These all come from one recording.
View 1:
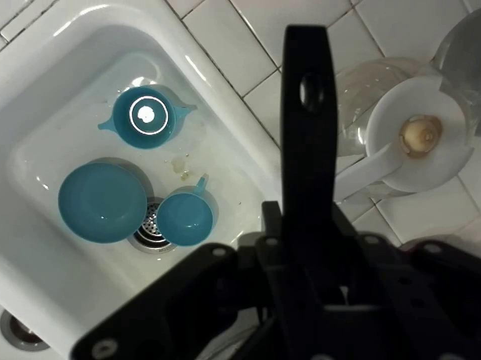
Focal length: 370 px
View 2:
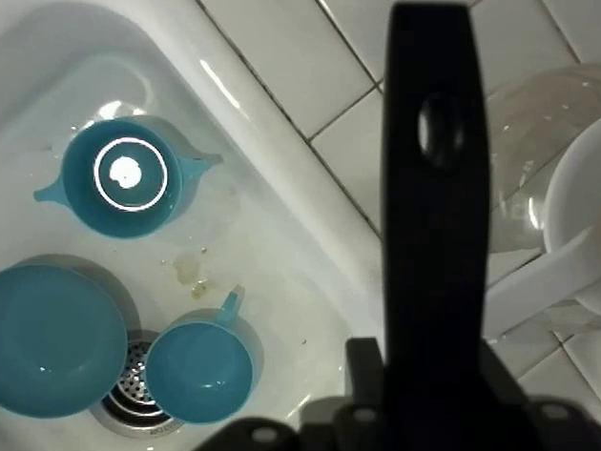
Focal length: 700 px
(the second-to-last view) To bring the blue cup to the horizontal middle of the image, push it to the right.
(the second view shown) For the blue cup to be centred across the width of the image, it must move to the right.
